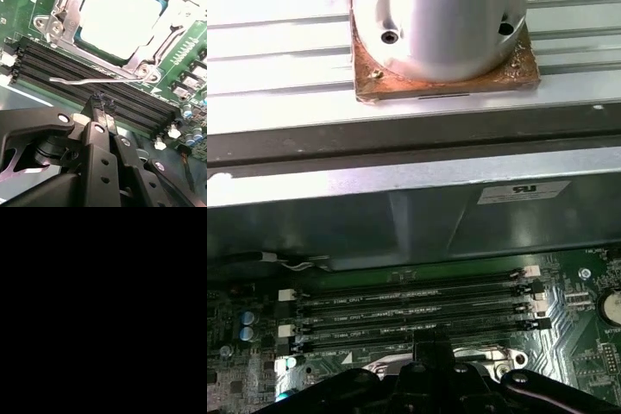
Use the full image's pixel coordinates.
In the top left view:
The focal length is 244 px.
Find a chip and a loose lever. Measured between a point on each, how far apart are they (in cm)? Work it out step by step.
Chip: at (119, 14), depth ≈ 14.9 cm
Loose lever: at (91, 80), depth ≈ 19.6 cm
Offset in the image plane ≈ 3.5 cm
Depth offset = 19.6 - 14.9 = 4.7 cm
Straight-line distance = √(offset in the image plane² + depth offset²) = √(3.5² + 4.7²) = 5.9 cm
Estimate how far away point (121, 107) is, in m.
0.213
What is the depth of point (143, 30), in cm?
15.5
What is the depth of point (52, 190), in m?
0.076
